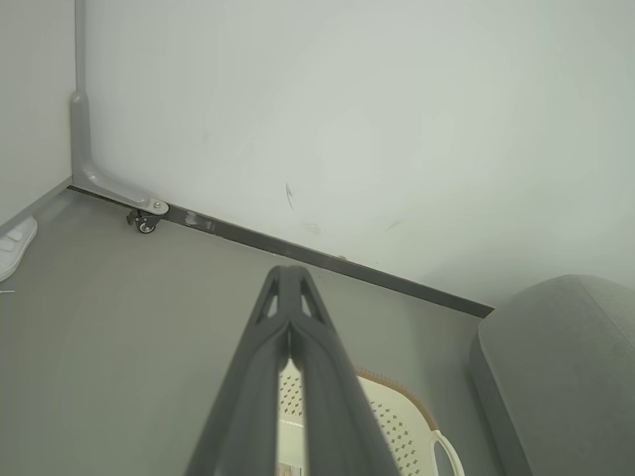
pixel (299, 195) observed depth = 0.712 metres
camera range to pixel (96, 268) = 0.579 metres
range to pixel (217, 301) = 0.635 metres
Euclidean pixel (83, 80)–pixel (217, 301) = 0.479 metres
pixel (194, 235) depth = 0.741 metres
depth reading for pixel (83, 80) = 0.543 metres
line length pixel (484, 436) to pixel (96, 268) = 0.799 metres
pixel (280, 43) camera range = 0.532 metres
